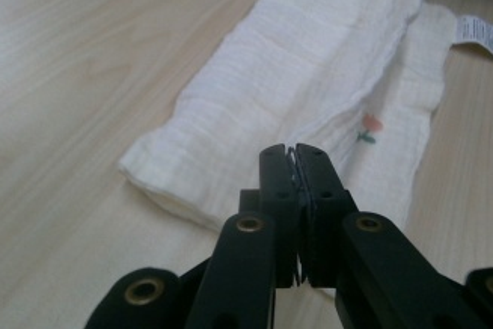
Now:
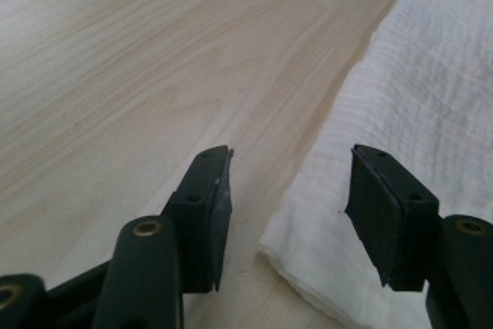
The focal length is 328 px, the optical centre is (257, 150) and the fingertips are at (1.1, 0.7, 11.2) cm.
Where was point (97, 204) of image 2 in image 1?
[20, 147]
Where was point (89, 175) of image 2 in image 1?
[14, 127]
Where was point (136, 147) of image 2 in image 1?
[55, 105]
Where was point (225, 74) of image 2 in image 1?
[136, 46]
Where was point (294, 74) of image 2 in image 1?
[195, 41]
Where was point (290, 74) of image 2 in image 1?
[191, 41]
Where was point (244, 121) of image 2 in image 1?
[151, 79]
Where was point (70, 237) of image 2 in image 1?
out of view
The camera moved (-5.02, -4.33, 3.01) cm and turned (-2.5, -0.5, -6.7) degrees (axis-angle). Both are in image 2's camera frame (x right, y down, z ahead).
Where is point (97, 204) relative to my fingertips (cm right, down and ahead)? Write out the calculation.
Match in image 1: (20, 147)
Lens distortion: small
Without the rotation = (20, 147) rotated by (2.5, 0.5, 6.7) degrees = (26, 105)
Shift in y = 105 - 204 = -99 px
Pixels from centre = 105 - 150 = -45 px
Depth = (focal length · move down - pixels from centre · move ahead) / shift = (328 · (-4.33) - (-45) · 3.01) / (-99) = (-1420.24 - (-135.45)) / (-99) = -1284.79 / (-99) = 13.0 cm
Right of the camera = (x - centre x) · depth / focal length = (97 - 257) · 13.0 / 328 = -6.3 cm
Down from the camera = (y - centre y) · depth / focal length = (204 - 150) · 13.0 / 328 = 2.1 cm
Offset = (right, down, depth) - fingertips = (-6.3, 2.1, 13.0) - (1.1, 0.7, 11.2) = (-7.4, 1.4, 1.8) cm
Between the fingers? no
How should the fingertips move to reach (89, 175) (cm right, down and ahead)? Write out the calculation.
Match in image 1: (14, 127)
Lens distortion: small
Without the rotation = (14, 127) rotated by (2.5, 0.5, 6.7) degrees = (22, 85)
Shift in y = 85 - 175 = -90 px
Pixels from centre = 85 - 150 = -65 px
Depth = (focal length · move down - pixels from centre · move ahead) / shift = (328 · (-4.33) - (-65) · 3.01) / (-90) = (-1420.24 - (-195.65)) / (-90) = -1224.59 / (-90) = 13.6 cm
Right of the camera = (x - centre x) · depth / focal length = (89 - 257) · 13.6 / 328 = -7.0 cm
Down from the camera = (y - centre y) · depth / focal length = (175 - 150) · 13.6 / 328 = 1.0 cm
Offset = (right, down, depth) - fingertips = (-7.0, 1.0, 13.6) - (1.1, 0.7, 11.2) = (-8.1, 0.3, 2.4) cm
Between the fingers? no
